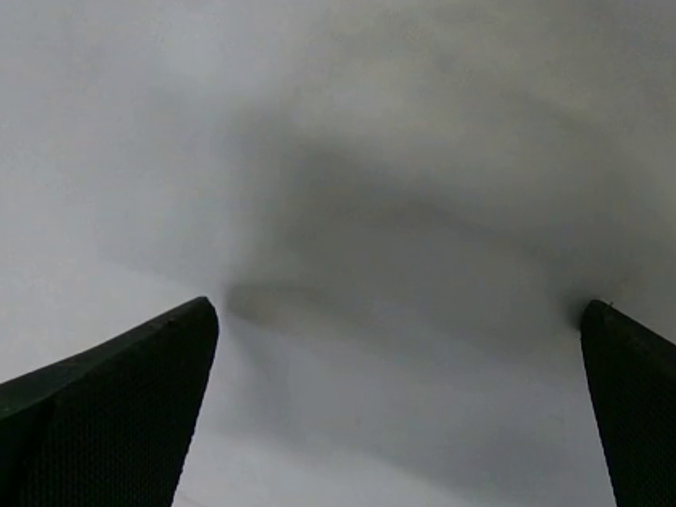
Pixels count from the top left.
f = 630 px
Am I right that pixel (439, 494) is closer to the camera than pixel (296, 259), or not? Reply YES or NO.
NO
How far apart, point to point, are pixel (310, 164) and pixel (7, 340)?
4.1 in
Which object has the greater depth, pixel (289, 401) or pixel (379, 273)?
Pixel (289, 401)
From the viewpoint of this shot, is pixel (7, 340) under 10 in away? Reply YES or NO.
YES
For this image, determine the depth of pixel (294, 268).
6.0 in
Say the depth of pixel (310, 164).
5.4 in
